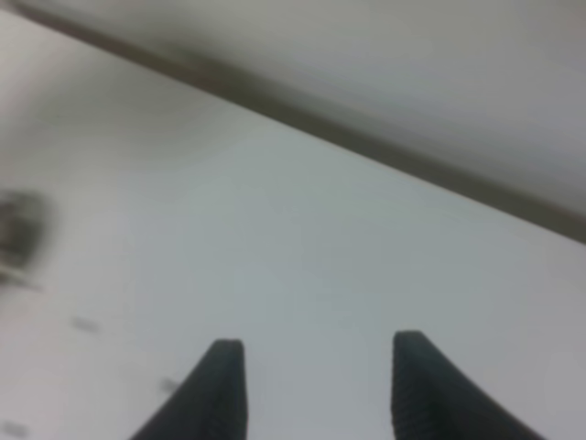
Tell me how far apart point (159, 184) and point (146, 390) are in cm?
15.3

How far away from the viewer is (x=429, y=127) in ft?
1.309

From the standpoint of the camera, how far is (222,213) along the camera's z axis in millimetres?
407

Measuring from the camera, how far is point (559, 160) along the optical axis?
0.348 metres

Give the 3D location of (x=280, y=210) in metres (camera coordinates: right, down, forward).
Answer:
(-0.010, -0.008, 0.393)

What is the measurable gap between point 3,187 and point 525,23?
426mm

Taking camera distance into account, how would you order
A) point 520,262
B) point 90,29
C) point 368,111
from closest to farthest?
point 520,262, point 368,111, point 90,29

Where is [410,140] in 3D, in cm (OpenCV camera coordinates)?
(8.8, -6.2, 42.7)

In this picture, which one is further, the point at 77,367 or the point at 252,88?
the point at 252,88

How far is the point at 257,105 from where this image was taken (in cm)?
49.2

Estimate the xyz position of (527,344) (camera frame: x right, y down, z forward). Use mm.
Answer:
(130, 68, 314)

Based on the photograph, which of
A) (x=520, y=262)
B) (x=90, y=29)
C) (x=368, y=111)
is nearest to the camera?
(x=520, y=262)

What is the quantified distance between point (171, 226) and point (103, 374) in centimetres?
11.3

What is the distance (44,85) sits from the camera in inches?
20.37

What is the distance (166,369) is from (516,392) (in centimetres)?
21.8

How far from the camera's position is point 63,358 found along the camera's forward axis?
0.403 metres

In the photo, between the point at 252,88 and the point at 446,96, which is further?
the point at 252,88

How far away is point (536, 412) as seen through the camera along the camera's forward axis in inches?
11.86

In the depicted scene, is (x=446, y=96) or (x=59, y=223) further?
(x=59, y=223)

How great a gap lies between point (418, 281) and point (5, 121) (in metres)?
0.404

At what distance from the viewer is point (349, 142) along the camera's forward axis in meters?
0.457

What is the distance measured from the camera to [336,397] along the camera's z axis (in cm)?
33.4

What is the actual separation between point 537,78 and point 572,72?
0.067ft
